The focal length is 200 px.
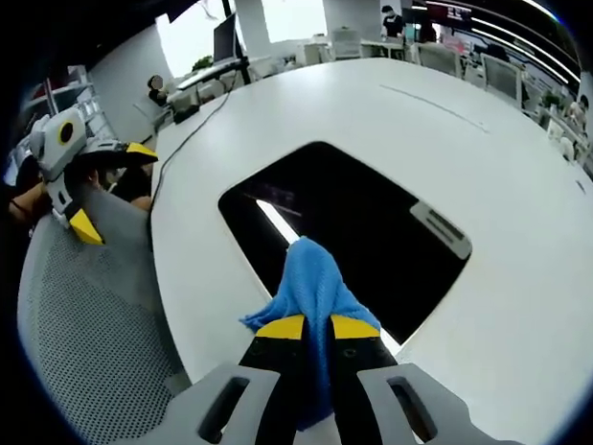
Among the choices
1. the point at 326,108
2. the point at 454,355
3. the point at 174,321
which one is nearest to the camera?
the point at 454,355

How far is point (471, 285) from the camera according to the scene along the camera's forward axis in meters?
0.112

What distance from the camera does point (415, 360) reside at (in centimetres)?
9.5

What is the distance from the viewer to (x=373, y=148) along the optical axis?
23.3 centimetres

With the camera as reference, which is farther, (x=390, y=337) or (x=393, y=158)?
(x=393, y=158)

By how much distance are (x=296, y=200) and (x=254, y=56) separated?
198.40 inches

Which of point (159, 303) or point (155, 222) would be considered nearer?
point (159, 303)

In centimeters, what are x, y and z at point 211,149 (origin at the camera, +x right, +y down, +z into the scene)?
(-15.0, -12.8, 31.7)

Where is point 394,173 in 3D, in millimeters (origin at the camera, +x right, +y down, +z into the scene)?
(106, -55, 200)

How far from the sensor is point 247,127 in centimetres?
34.0

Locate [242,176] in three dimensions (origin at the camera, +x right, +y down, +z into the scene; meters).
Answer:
(-0.067, -0.057, 0.243)

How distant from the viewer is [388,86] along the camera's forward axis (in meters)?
0.397

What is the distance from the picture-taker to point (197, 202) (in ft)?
0.764

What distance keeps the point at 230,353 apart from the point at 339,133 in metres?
0.288

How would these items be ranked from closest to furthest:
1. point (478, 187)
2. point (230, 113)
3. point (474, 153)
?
point (478, 187), point (474, 153), point (230, 113)

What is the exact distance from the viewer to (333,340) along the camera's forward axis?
82mm

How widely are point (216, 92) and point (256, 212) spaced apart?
146.80 inches

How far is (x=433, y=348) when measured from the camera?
9.6 centimetres

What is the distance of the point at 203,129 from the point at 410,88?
52.7cm

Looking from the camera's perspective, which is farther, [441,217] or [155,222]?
[155,222]

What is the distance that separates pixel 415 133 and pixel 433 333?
0.266 m

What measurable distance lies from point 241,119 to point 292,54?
16.187 feet

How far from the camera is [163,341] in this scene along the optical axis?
0.463ft
